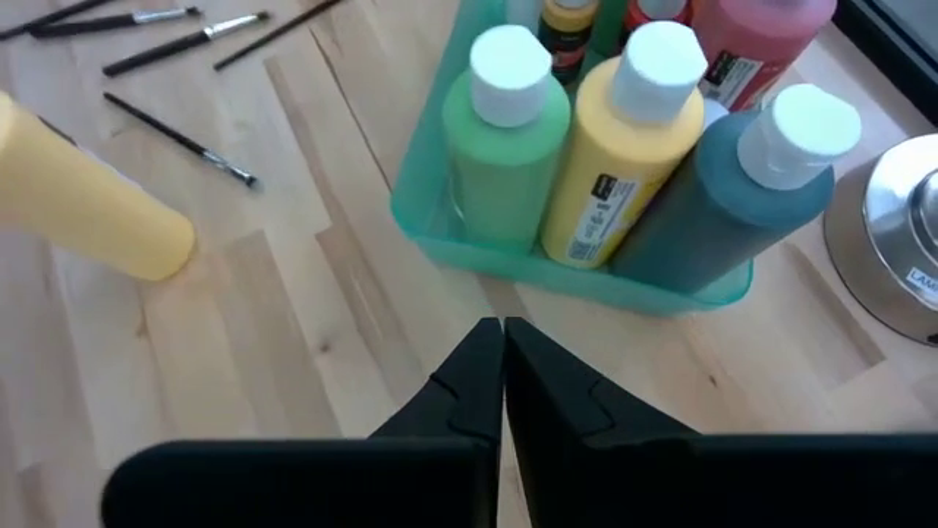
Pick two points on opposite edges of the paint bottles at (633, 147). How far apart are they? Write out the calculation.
Physical size ≈ 4.2 cm
Edges: (571, 131), (680, 160)
Size in the image = sqrt((680 - 571)^2 + (160 - 131)^2) = 113 px
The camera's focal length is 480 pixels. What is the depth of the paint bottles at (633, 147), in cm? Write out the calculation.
Depth = focal length * physical size / size in the image = 480 * 4.2 / 113 = 17.8 cm
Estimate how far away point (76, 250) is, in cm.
24.9
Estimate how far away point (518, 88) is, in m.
0.151
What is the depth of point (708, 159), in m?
0.171
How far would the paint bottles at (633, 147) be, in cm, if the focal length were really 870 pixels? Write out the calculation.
Depth = focal length * physical size / size in the image = 870 * 4.2 / 113 = 32.3 cm
